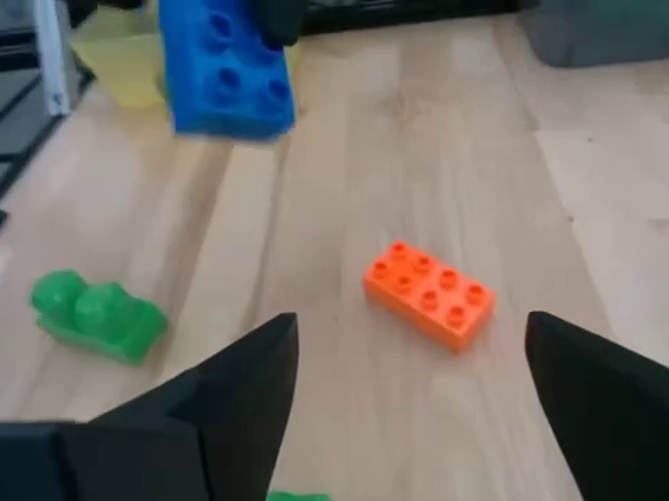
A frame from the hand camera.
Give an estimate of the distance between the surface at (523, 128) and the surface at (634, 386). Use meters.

About 0.300 m

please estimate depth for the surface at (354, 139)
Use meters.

About 0.348 m

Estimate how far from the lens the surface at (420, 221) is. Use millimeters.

About 282 mm

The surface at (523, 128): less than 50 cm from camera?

Yes

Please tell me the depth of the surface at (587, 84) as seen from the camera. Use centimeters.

About 35.0 cm

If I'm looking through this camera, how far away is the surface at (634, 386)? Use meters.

About 0.065 m

